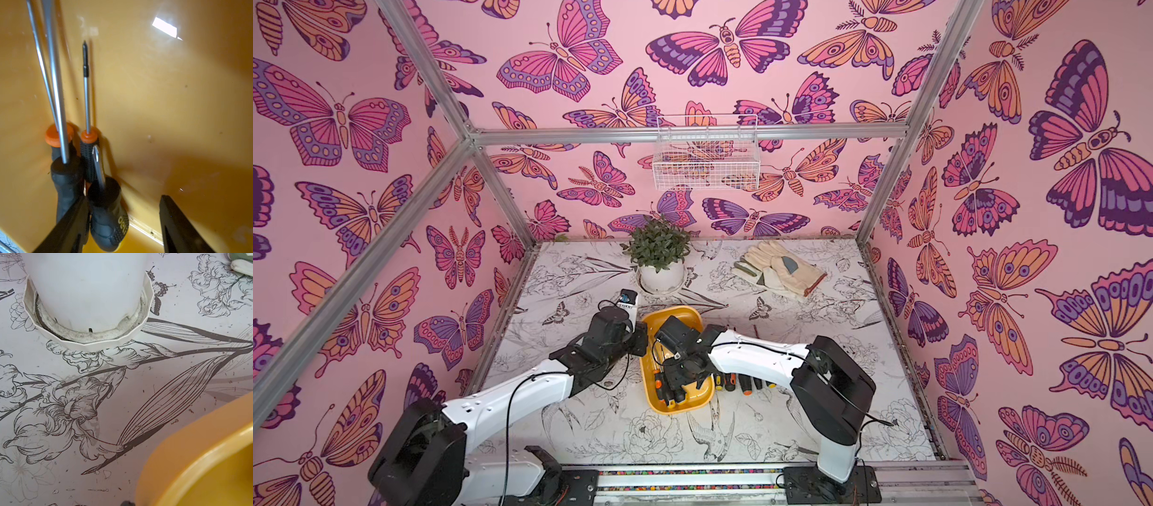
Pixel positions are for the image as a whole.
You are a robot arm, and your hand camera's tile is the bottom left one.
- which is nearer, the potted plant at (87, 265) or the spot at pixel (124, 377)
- the potted plant at (87, 265)
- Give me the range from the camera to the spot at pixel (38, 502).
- around 8.0 inches
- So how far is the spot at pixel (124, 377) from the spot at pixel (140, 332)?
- around 2.7 inches
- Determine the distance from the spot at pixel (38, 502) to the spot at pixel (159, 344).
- around 8.2 inches
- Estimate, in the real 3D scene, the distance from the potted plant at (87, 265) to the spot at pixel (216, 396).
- around 7.4 inches
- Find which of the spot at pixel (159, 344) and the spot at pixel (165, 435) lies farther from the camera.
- the spot at pixel (159, 344)
